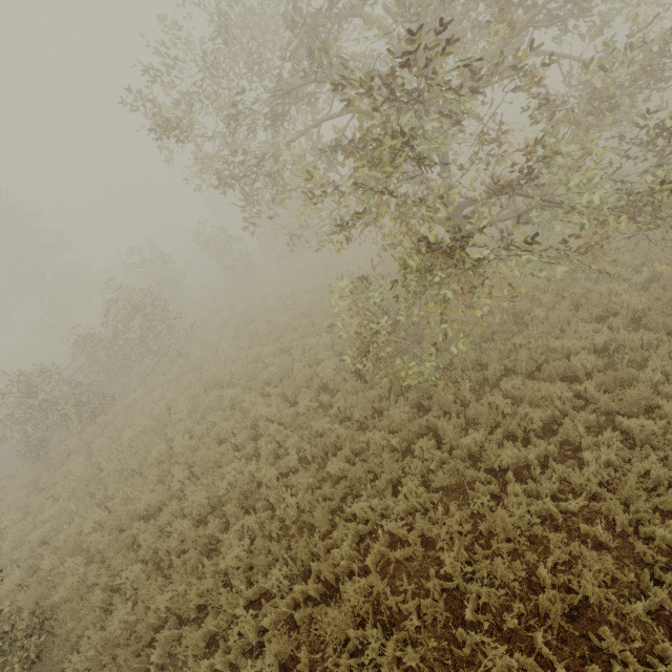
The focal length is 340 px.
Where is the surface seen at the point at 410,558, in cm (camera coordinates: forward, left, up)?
(567, -125, -375)

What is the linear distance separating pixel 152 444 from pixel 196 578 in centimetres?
480

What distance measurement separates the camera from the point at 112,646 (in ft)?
19.8

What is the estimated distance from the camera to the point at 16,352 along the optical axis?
94.0 ft

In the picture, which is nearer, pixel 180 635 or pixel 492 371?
pixel 180 635

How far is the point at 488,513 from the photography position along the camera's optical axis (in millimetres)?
5613

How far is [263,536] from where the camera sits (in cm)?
696

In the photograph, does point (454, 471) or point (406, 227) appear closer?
point (406, 227)

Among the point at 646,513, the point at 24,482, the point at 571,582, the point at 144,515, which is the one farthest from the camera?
the point at 24,482

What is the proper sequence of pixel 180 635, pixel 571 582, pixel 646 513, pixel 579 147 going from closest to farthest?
pixel 571 582
pixel 646 513
pixel 579 147
pixel 180 635

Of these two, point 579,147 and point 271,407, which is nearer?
point 579,147

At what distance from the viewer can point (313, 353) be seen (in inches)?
455

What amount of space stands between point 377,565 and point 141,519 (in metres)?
6.41

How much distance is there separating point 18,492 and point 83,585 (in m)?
5.66

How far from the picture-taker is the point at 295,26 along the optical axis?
7242mm

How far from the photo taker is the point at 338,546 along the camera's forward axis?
20.5ft

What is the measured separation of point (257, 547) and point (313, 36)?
1070cm

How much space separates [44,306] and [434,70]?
3392cm

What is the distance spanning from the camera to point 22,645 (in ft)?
18.0

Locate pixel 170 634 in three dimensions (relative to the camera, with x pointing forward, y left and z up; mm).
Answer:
(5863, 2886, -5213)

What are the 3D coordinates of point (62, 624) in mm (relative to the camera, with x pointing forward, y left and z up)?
(6496, 5288, -5572)

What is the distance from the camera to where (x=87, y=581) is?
291 inches

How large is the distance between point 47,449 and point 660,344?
61.3ft
